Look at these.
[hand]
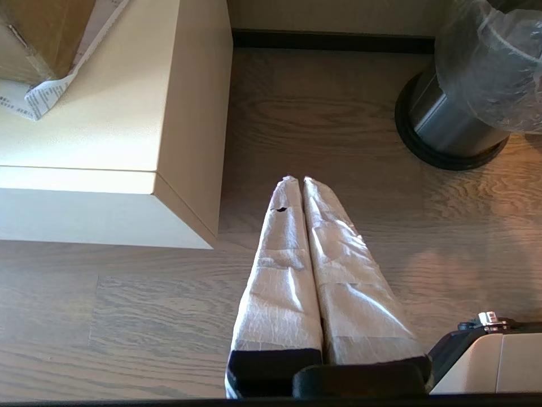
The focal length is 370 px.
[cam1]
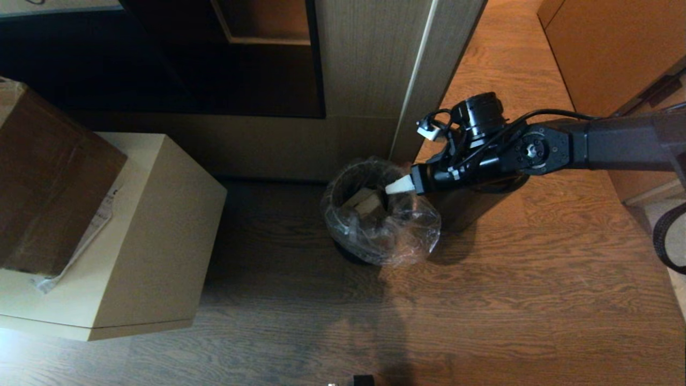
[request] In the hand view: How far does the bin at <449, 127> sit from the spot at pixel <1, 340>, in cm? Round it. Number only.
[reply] 89
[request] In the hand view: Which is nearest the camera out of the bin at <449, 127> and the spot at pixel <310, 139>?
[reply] bin at <449, 127>
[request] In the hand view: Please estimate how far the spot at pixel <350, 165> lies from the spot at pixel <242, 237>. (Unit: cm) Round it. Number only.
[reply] 26
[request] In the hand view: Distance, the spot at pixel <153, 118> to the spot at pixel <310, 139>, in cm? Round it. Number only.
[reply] 50
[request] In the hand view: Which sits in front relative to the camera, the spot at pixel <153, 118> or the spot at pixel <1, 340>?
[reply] spot at pixel <153, 118>
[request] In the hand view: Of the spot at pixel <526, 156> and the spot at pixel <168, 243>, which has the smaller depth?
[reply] spot at pixel <168, 243>
